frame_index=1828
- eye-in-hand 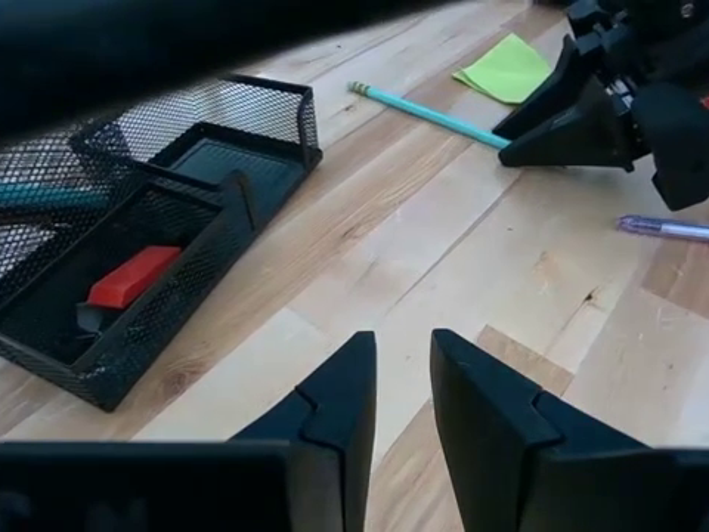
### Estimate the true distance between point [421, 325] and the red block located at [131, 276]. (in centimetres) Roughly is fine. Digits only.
15

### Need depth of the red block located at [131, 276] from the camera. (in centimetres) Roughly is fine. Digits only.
24

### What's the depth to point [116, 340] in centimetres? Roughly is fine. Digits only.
20

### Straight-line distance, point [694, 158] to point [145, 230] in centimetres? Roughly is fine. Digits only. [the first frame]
29

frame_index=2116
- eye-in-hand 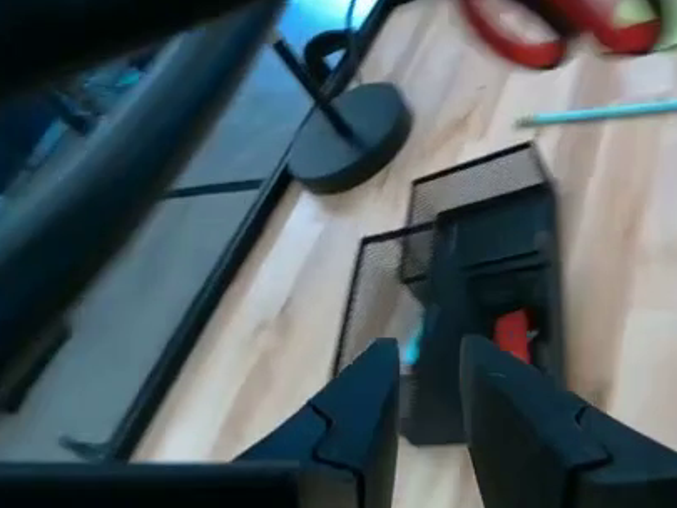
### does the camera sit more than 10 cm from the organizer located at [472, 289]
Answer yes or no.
Yes

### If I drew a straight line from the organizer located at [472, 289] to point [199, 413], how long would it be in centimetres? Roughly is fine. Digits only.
28

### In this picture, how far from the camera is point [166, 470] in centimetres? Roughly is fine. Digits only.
4

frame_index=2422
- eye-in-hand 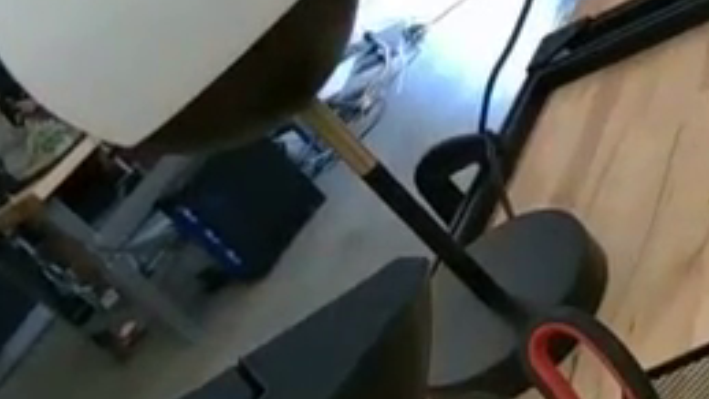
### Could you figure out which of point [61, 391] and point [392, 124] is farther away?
point [61, 391]

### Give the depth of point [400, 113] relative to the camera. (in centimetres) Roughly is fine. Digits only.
351

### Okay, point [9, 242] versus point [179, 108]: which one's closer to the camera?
point [179, 108]

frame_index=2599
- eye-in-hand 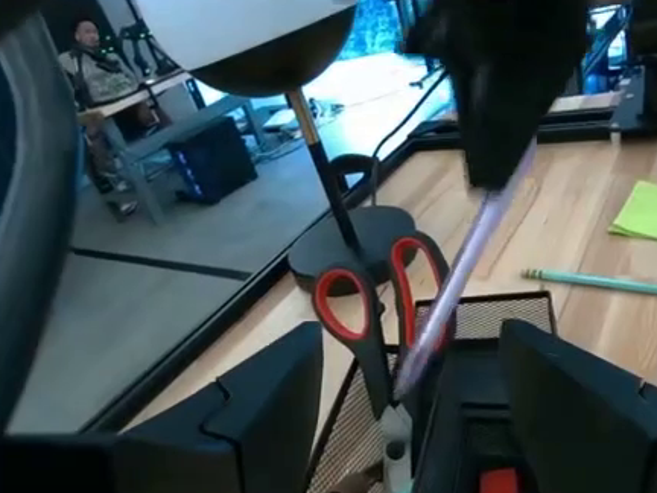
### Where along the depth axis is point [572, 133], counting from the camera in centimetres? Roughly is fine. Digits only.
66

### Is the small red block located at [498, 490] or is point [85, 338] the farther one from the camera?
point [85, 338]

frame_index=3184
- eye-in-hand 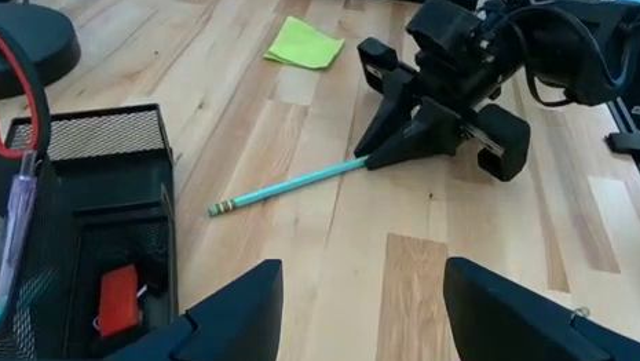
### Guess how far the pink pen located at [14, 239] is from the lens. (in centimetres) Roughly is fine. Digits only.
19

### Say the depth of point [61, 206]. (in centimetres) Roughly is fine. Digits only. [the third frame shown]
342

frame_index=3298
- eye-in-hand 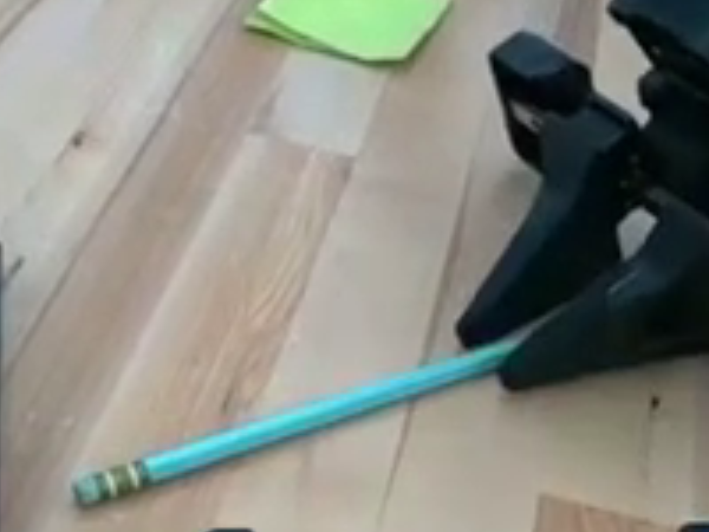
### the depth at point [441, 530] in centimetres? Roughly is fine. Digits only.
32

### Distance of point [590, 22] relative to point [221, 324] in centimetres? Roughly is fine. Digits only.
28

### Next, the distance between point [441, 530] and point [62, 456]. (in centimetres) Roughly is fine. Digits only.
11

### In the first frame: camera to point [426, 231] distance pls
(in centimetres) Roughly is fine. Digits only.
29

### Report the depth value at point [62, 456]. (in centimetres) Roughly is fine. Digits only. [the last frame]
33

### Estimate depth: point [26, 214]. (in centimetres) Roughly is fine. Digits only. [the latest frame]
41

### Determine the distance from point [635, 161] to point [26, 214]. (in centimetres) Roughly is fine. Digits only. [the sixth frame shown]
21

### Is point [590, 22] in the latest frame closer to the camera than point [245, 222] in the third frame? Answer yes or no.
Yes

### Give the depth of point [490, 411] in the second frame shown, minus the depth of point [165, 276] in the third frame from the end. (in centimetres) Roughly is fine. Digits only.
-262

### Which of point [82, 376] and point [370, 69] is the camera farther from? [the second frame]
point [82, 376]

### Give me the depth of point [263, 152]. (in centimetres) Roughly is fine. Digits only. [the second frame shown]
273

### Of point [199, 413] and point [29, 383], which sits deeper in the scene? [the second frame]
point [29, 383]

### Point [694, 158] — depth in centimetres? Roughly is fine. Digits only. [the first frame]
24

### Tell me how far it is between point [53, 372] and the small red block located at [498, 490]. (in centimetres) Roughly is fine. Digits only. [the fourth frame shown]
237

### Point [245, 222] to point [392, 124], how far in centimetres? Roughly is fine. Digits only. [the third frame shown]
68

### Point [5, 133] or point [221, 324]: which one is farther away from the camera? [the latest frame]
point [5, 133]

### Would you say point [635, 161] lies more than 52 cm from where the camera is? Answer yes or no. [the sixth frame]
No

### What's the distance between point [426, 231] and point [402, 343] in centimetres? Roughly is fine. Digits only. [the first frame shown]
8

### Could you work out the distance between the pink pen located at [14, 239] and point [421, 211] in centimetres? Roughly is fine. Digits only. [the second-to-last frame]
27

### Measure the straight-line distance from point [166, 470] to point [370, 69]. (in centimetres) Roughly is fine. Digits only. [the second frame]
75

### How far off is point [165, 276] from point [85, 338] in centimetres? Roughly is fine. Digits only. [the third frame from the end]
49

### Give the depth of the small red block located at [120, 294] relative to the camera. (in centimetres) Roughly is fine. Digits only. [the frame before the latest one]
26

